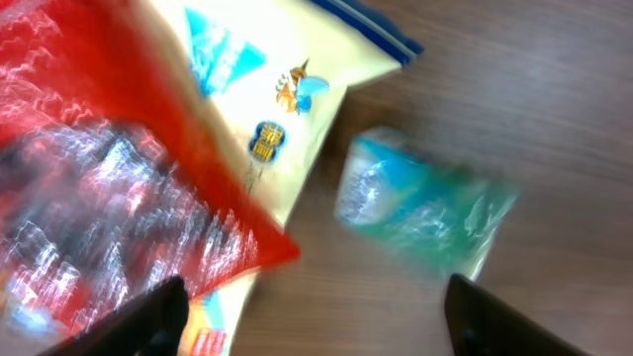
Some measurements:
(1) In a horizontally flipped copy of this photo, which side of the red pouch would the green packet at (x=420, y=204) be on: right or left?
Solution: left
(2) If a crop box centered on the red pouch were slid until it was centered on the green packet at (x=420, y=204), would it slide left or right?
Solution: right
(3) In a re-render with exponential distance fog, which would show stronger contrast, the red pouch or the green packet at (x=420, y=204)?
Solution: the red pouch
